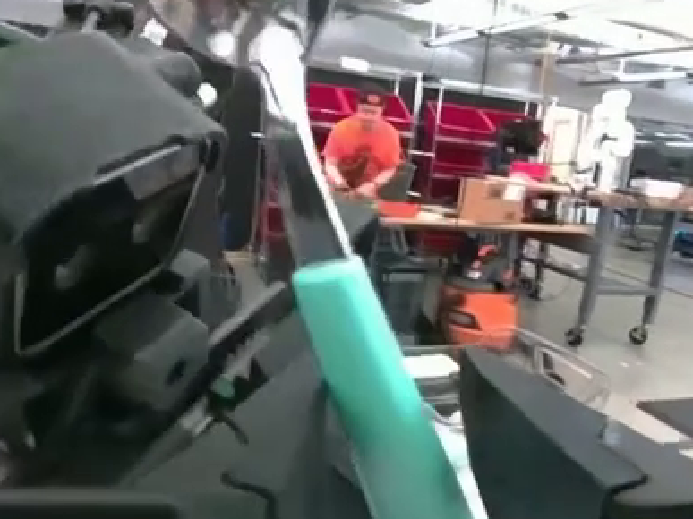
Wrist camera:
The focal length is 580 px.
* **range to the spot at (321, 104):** 4.6 meters.
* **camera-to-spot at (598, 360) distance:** 3.4 meters.
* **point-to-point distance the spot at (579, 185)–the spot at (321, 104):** 2.1 meters.
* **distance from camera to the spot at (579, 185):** 3.5 meters.
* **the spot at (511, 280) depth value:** 3.4 meters.
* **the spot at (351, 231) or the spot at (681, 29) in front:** The spot at (351, 231).
